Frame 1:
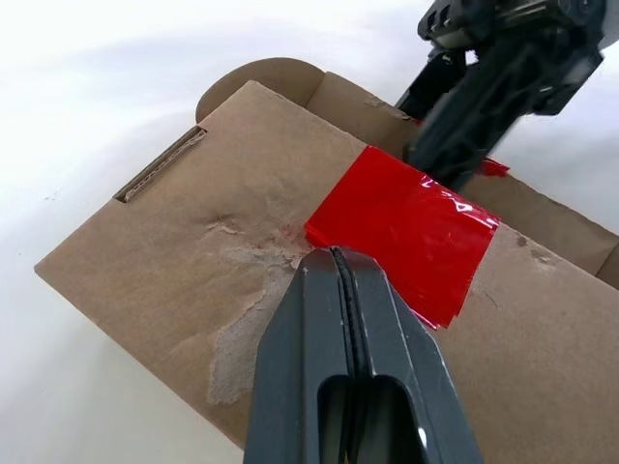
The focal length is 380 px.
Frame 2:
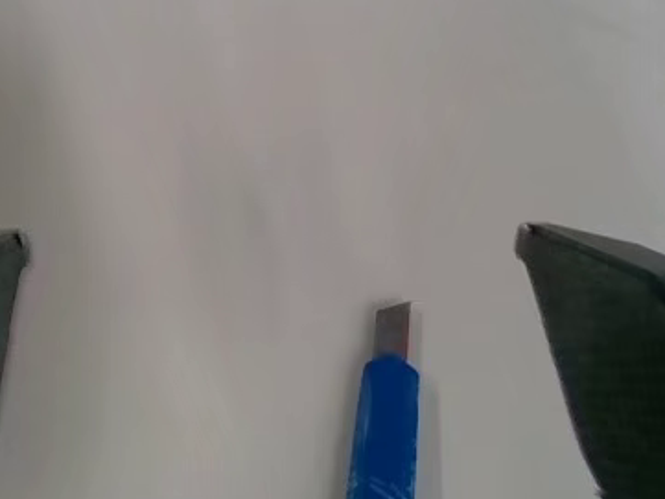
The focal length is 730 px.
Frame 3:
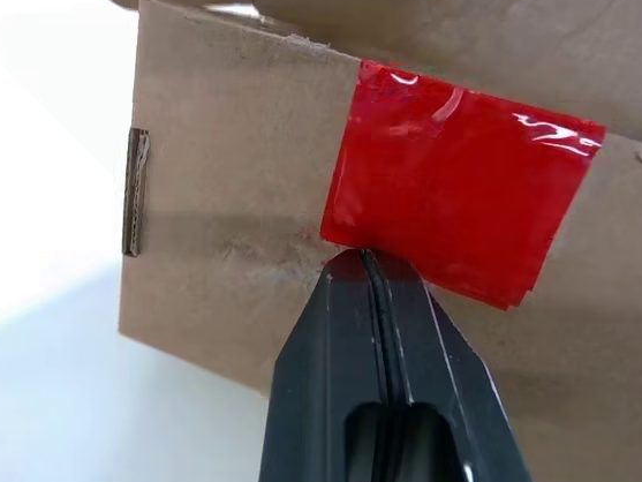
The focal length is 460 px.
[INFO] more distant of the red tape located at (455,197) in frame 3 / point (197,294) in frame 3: point (197,294) in frame 3
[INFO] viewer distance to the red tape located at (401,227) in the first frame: 108 millimeters
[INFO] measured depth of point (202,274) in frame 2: 189 millimeters
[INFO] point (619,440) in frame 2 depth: 85 millimeters
